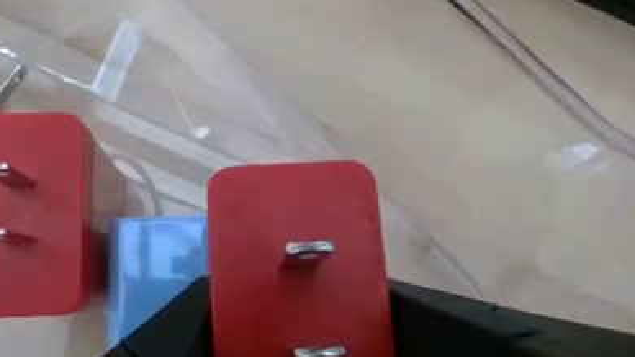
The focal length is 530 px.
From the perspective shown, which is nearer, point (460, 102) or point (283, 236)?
point (283, 236)

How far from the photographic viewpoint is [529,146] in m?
0.200

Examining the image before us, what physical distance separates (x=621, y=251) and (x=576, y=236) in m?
0.016

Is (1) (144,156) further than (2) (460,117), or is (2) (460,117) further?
(2) (460,117)

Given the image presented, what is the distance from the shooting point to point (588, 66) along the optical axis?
8.30 inches

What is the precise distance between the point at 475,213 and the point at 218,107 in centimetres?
9.6

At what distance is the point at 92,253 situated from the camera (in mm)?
116

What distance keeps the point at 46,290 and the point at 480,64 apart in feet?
0.538

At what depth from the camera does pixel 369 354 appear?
0.082 metres

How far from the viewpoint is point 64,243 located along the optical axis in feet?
0.364

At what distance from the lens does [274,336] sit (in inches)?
3.16

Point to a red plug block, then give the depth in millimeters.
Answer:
(301, 308), 82 millimeters

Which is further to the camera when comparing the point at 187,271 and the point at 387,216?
the point at 387,216

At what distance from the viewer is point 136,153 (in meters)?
0.175

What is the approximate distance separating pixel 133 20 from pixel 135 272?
10.6 centimetres

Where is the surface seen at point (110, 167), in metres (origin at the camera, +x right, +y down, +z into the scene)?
(-0.059, -0.003, 0.148)

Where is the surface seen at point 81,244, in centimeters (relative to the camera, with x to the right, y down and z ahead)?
(-5.2, 1.5, 11.2)

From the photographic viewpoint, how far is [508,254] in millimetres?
191
